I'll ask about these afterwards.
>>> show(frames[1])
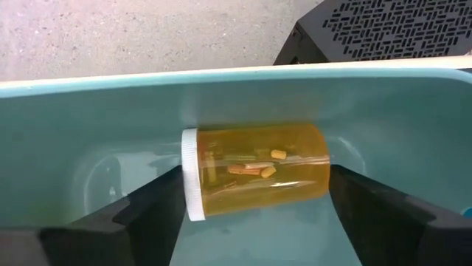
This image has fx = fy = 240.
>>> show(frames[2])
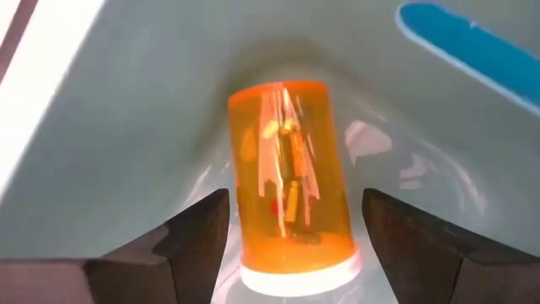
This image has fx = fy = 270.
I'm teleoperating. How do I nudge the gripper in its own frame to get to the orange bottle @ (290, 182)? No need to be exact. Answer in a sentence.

4 mm left, 16 mm up and 15 mm back to get there.

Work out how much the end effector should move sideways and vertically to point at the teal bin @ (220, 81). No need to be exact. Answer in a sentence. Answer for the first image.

Correction is 15 mm left and 47 mm up.

